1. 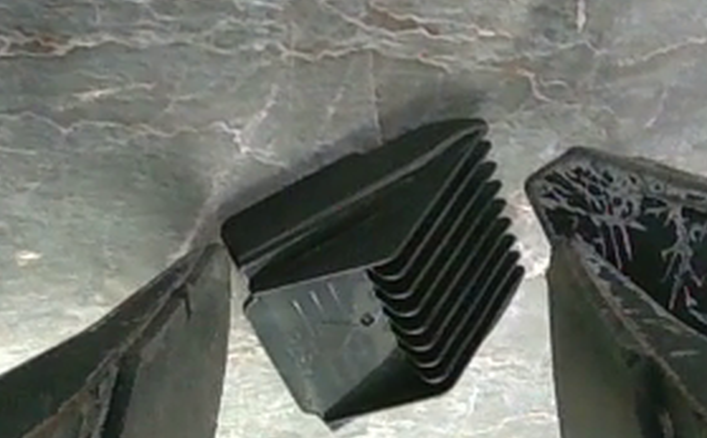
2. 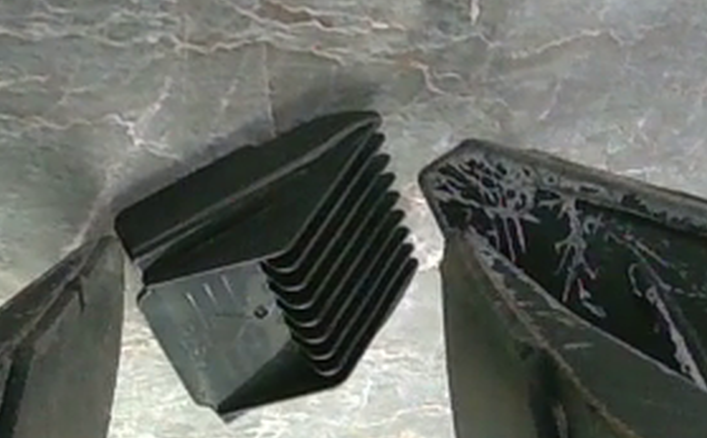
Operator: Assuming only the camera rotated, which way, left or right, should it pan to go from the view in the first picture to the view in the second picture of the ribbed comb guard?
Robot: Right
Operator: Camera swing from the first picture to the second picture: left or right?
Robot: Right
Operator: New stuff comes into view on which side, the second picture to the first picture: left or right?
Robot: Left
